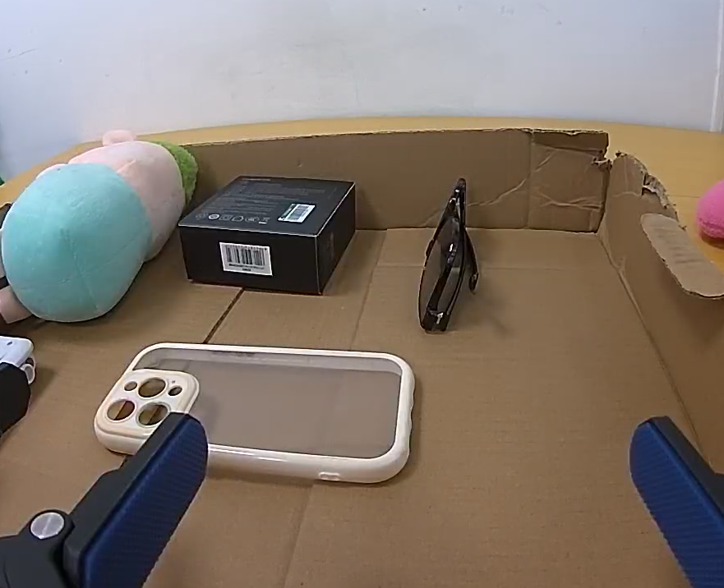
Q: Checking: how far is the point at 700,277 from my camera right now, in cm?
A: 17.8 centimeters.
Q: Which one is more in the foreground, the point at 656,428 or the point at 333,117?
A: The point at 656,428.
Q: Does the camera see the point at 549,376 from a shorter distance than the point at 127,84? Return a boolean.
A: True
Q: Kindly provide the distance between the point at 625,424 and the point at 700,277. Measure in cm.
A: 7.3 centimeters.
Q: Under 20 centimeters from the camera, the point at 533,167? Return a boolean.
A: False
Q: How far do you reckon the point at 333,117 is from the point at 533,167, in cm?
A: 58.5 centimeters.
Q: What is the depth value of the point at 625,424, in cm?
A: 19.8 centimeters.
